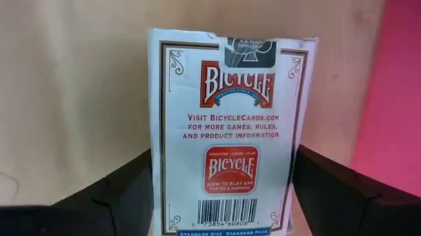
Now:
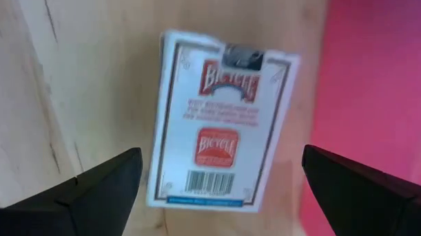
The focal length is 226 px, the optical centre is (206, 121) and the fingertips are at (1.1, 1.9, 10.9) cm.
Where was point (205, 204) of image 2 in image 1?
out of view
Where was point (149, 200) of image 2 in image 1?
[156, 235]
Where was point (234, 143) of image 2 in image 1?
[253, 161]
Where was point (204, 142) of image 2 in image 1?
[215, 165]
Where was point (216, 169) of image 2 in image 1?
[233, 195]
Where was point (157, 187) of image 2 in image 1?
[163, 221]
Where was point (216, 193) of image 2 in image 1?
[236, 223]
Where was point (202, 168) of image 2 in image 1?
[216, 196]
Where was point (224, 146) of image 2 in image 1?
[240, 166]
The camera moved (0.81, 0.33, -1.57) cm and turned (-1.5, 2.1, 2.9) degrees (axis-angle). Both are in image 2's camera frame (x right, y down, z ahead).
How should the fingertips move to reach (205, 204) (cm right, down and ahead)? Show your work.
Match in image 1: out of view, so can't triangulate
Depth by eye ≈ 13.1 cm
Right of the camera = (x − centre x) × depth ÷ focal length = (205 − 206) × 13.1 ÷ 226 = -0.1 cm
Down from the camera = (y − centre y) × depth ÷ focal length = (204 − 121) × 13.1 ÷ 226 = 4.8 cm
Offset = (right, down, depth) − fingertips = (-0.1, 4.8, 13.1) − (1.1, 1.9, 10.9) = (-1.2, 2.9, 2.2) cm
Would closing now pinch that exact spot? no
